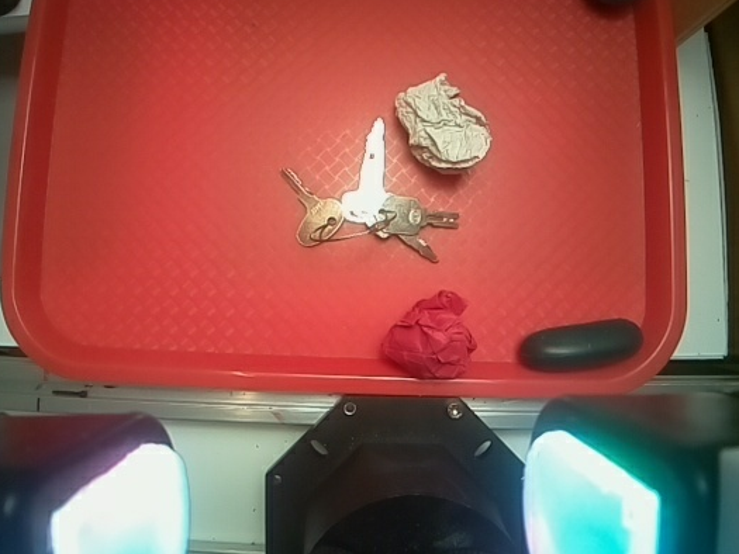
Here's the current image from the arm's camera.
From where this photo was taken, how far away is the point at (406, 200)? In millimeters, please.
Roughly 281 mm.
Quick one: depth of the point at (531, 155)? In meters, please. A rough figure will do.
The depth is 0.29 m.
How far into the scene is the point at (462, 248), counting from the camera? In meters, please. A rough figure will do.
The depth is 0.29 m.
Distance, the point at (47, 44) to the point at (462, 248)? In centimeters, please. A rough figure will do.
Estimated: 29 cm.
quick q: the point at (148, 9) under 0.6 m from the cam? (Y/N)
Y
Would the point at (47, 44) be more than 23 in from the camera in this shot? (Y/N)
N
